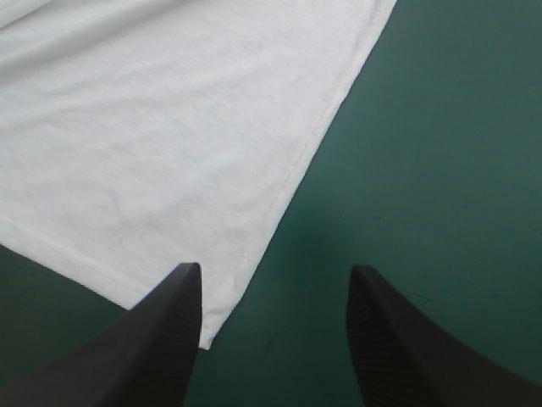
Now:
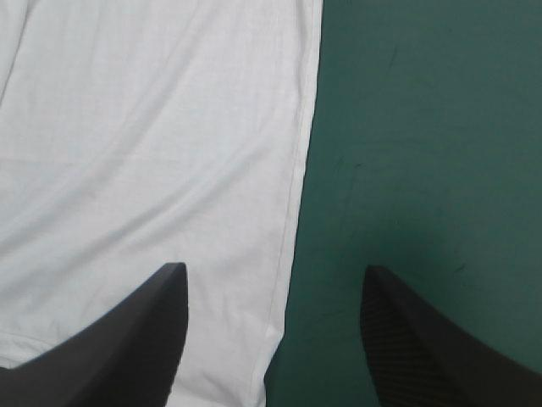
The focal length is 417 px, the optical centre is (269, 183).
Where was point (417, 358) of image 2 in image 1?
on the gripper
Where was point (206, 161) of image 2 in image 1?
out of view
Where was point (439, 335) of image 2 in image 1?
on the gripper
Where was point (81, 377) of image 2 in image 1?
on the gripper
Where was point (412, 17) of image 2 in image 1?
out of view
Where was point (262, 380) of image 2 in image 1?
hidden
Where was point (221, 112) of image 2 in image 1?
out of view
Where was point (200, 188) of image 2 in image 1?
out of view
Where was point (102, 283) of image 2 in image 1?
out of view
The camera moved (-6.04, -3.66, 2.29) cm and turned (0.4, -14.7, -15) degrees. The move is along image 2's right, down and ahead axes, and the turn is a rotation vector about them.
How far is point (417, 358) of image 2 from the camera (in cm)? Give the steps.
In image 1: it moves with the camera, so can't triangulate
Estimated depth: about 8.2 cm
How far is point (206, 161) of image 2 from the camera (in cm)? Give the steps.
In image 1: out of view, so can't triangulate
Estimated depth: about 32.2 cm
